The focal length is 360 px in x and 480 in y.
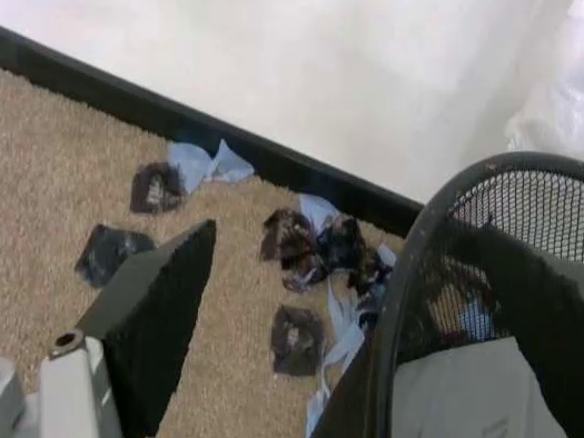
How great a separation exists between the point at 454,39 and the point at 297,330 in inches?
10.64

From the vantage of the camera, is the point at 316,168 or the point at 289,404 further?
the point at 316,168

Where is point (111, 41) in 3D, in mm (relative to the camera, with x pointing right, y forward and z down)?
(-206, 432, -152)

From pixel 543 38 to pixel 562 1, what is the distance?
2.5 centimetres

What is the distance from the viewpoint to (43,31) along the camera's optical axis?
0.45 metres

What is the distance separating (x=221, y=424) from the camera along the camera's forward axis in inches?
13.75

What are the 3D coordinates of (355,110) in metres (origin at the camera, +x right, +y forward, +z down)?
(0.070, 0.396, -0.088)

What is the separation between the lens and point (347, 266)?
43.9cm

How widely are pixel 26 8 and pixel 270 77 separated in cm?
29.1

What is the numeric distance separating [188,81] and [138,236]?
146mm

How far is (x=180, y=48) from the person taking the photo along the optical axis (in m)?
0.41

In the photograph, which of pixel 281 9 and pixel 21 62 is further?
pixel 21 62

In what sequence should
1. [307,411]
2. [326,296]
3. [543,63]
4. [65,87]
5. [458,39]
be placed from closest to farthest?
[543,63] → [458,39] → [307,411] → [326,296] → [65,87]

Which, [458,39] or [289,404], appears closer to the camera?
[458,39]

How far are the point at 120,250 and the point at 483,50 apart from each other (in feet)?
1.31

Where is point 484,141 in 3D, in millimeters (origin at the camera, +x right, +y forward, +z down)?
(205, 373, -61)

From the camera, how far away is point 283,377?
1.238ft

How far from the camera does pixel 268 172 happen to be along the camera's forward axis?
477mm

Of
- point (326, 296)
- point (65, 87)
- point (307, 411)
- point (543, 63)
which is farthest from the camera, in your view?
point (65, 87)

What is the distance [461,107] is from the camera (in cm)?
35.8

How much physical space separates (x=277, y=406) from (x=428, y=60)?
0.30 m

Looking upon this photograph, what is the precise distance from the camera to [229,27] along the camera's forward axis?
1.245 ft

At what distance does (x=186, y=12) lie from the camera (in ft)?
1.26
